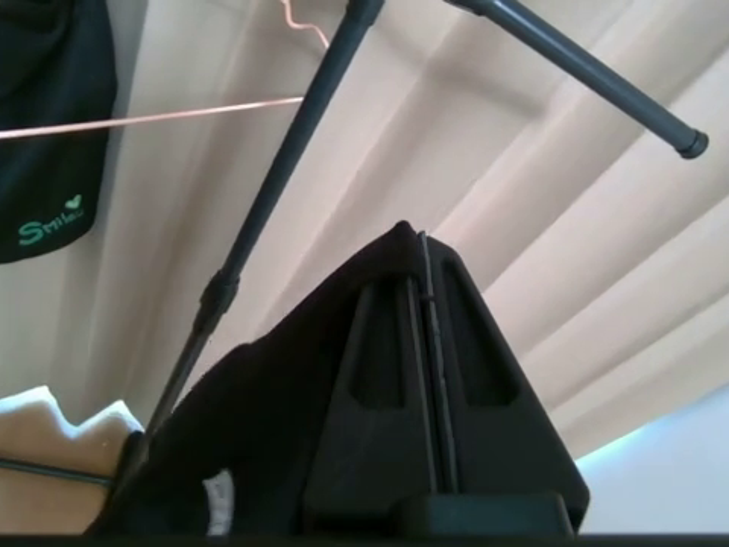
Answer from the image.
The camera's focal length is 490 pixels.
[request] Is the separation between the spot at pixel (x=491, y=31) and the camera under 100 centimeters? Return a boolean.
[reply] true
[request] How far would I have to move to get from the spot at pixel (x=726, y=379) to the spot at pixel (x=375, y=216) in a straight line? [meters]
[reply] 0.827 meters
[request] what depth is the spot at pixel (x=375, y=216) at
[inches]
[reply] 30.3 inches
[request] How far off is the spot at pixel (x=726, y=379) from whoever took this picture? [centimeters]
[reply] 99.0 centimeters
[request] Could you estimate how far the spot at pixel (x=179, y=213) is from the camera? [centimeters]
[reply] 79.0 centimeters
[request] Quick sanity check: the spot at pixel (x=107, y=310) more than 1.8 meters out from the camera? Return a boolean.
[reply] false
